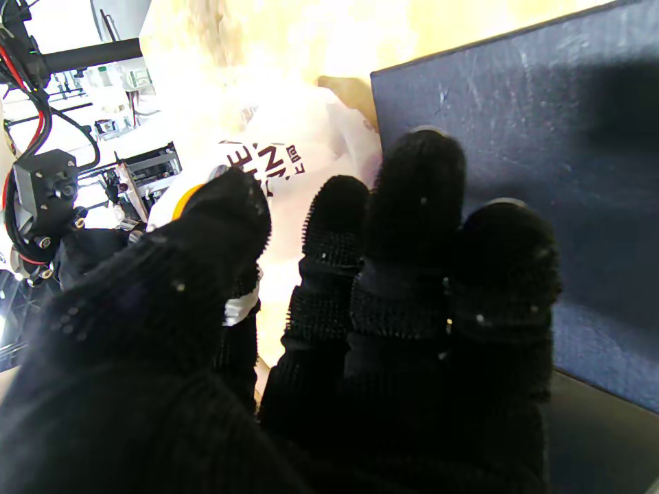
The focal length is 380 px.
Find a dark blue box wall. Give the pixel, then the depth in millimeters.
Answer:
[569, 171], 133 millimeters

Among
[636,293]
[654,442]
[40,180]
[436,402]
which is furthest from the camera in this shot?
[40,180]

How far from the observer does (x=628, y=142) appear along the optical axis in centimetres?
11.8

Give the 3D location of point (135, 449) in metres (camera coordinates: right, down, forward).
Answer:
(-0.026, 0.027, 0.047)

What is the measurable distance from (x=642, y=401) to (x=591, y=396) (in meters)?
0.037

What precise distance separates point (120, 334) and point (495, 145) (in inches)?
5.66

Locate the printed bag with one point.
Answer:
(273, 157)

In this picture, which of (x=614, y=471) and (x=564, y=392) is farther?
(x=564, y=392)

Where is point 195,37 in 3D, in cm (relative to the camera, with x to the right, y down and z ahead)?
(-16.0, -25.1, 43.4)

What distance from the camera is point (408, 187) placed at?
3.19 inches

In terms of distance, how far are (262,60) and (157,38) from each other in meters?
0.371

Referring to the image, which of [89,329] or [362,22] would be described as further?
[362,22]

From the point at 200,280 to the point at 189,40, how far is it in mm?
495

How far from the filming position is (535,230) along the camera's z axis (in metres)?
0.080

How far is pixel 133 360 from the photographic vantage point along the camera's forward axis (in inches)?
2.11

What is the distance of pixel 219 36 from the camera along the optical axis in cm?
37.7

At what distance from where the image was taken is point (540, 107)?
133 mm

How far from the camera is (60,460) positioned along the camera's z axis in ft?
0.142

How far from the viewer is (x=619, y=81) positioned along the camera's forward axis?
11.5 centimetres
